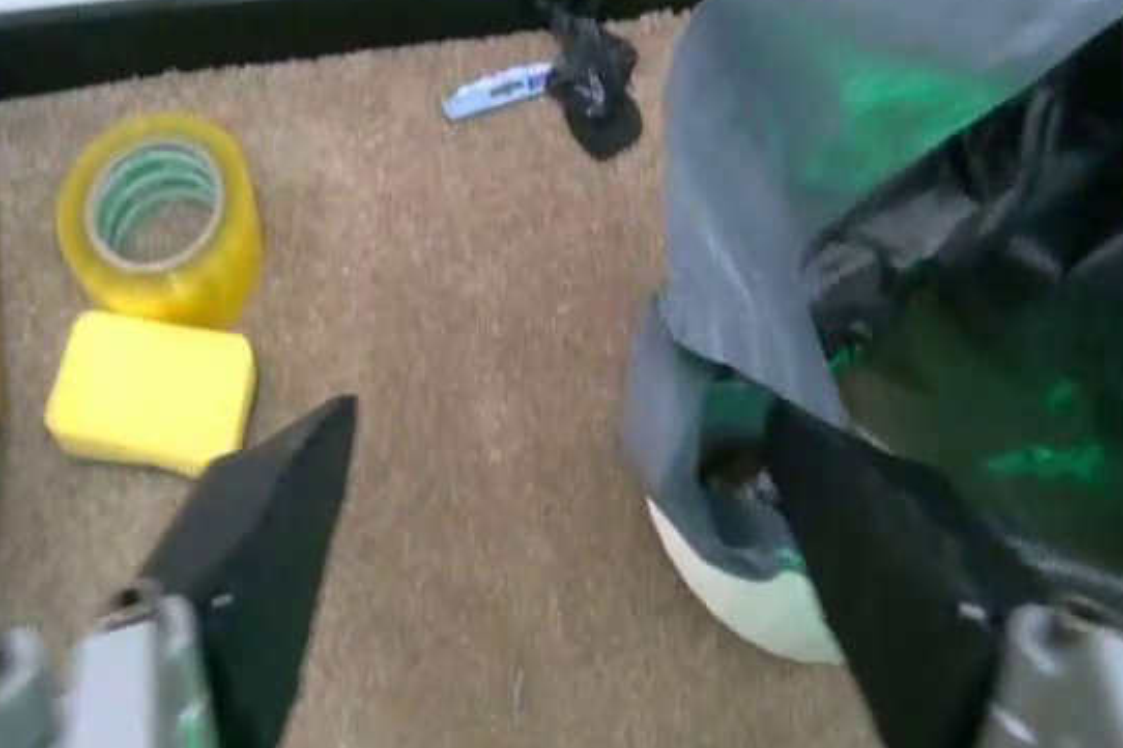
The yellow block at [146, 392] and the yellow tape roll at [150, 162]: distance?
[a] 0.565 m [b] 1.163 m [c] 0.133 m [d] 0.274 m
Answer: [c]
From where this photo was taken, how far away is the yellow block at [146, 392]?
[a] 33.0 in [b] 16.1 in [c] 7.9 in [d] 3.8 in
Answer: [b]
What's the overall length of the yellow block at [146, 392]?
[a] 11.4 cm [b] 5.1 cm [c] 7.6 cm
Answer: [a]
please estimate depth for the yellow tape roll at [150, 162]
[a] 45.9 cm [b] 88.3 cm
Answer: [a]
